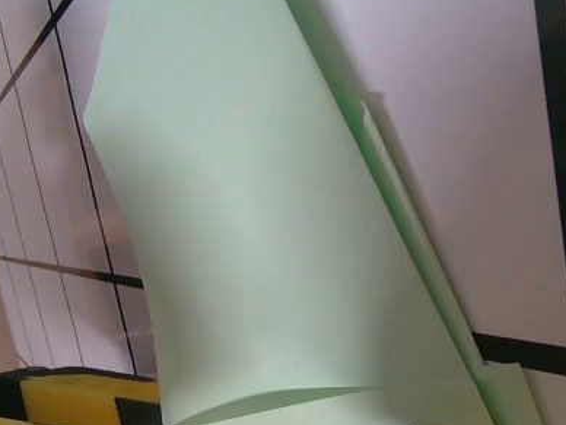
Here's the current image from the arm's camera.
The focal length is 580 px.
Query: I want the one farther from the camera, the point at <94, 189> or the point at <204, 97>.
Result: Of the point at <94, 189> and the point at <204, 97>, the camera is farther from the point at <94, 189>.
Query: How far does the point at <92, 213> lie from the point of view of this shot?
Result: Looking through the camera, the point at <92, 213> is about 24.1 cm away.
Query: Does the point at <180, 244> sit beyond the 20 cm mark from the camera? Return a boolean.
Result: false
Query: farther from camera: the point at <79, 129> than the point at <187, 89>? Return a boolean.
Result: true
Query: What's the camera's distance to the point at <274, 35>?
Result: In this image, the depth of the point at <274, 35> is roughly 10.8 cm.
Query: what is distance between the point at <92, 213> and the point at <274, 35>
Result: The point at <274, 35> lies at a distance from the point at <92, 213> of about 15.6 cm.
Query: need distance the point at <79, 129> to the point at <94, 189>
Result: The real-world distance between the point at <79, 129> and the point at <94, 189> is approximately 2.3 cm.
